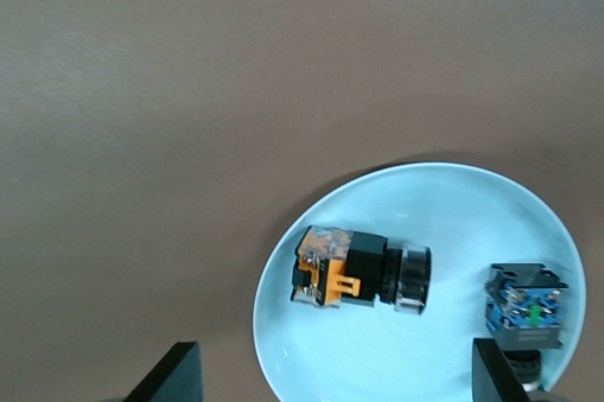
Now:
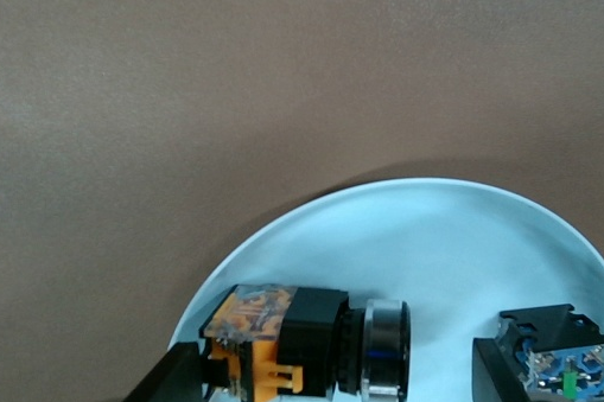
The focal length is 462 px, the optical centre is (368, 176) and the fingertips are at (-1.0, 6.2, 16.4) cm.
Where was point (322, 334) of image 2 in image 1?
[374, 261]
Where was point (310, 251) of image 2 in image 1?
[364, 207]
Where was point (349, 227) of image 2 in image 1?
[393, 193]
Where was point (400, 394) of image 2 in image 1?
[421, 305]
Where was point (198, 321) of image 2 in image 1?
[289, 246]
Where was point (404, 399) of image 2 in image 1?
[423, 309]
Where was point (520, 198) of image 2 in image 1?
[513, 183]
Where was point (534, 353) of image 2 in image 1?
[512, 289]
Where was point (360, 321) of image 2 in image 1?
[398, 256]
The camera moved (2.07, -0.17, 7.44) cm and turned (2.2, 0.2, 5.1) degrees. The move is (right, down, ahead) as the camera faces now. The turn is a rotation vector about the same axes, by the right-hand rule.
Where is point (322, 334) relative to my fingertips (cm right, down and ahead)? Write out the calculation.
Same point in image 1: (374, 261)
Lens distortion: small
Without the rotation = (374, 261) rotated by (-2.2, -0.2, -5.1) degrees = (381, 279)
Disparity in x = 381 − 322 = 59 px
Pixels from centre = 381 − 368 = 13 px
Depth = (focal length × move right − pixels from centre × move ahead) / disparity = (462 × 2.07 − 13 × 7.44) / 59 = (956.34 − 96.72) / 59 = 859.62 / 59 = 14.6 cm
Right of the camera = (x − centre x) × depth / focal length = (322 − 368) × 14.6 / 462 = -1.5 cm
Down from the camera = (y − centre y) × depth / focal length = (334 − 176) × 14.6 / 462 = 5.0 cm
From the fingertips = (right, down, depth) − fingertips = (-1.5, 5.0, 14.6) − (-1.0, 6.2, 16.4) = (-0.5, -1.2, -1.8) cm
Would closing now pinch that exact spot? maybe
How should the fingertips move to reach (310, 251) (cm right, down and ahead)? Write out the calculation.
Same point in image 1: (364, 207)
Lens distortion: small
Without the rotation = (364, 207) rotated by (-2.2, -0.2, -5.1) degrees = (366, 225)
Disparity in x = 366 − 310 = 56 px
Pixels from centre = 366 − 368 = -2 px
Depth = (focal length × move right − pixels from centre × move ahead) / disparity = (462 × 2.07 − (-2) × 7.44) / 56 = (956.34 − (-14.88)) / 56 = 971.22 / 56 = 17.3 cm
Right of the camera = (x − centre x) × depth / focal length = (310 − 368) × 17.3 / 462 = -2.2 cm
Down from the camera = (y − centre y) × depth / focal length = (251 − 176) × 17.3 / 462 = 2.8 cm
From the fingertips = (right, down, depth) − fingertips = (-2.2, 2.8, 17.3) − (-1.0, 6.2, 16.4) = (-1.2, -3.4, 0.9) cm
Would closing now pinch that exact spot? no
